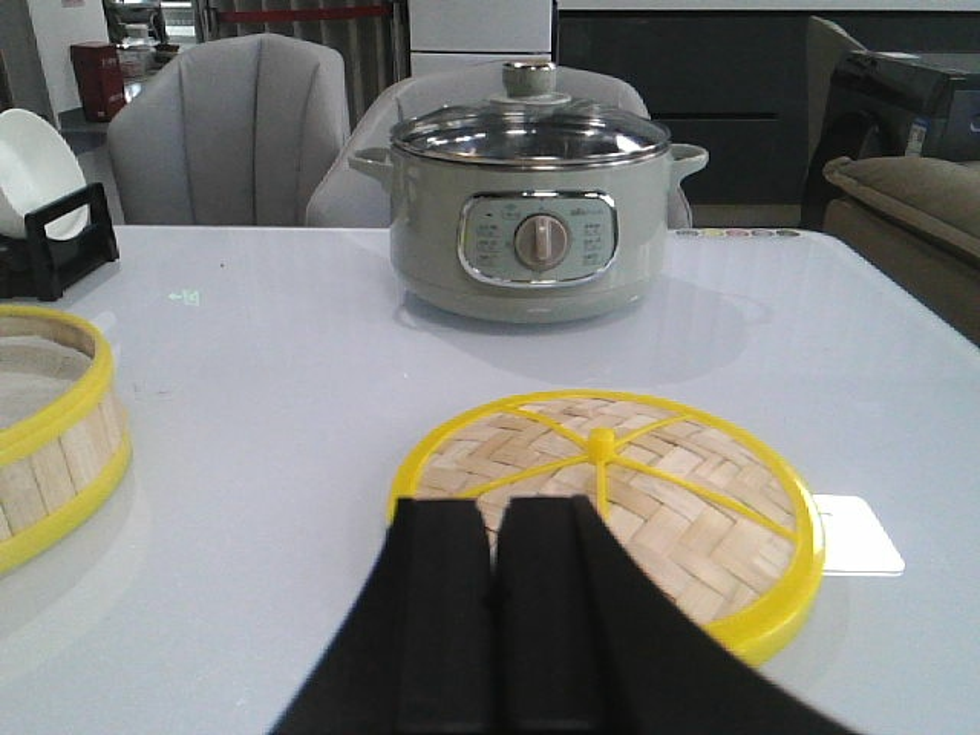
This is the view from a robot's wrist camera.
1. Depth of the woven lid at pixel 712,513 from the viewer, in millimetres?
roughly 357 millimetres
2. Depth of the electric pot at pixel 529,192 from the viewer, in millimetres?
roughly 550 millimetres
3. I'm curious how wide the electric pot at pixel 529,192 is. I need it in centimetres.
roughly 25.4 centimetres
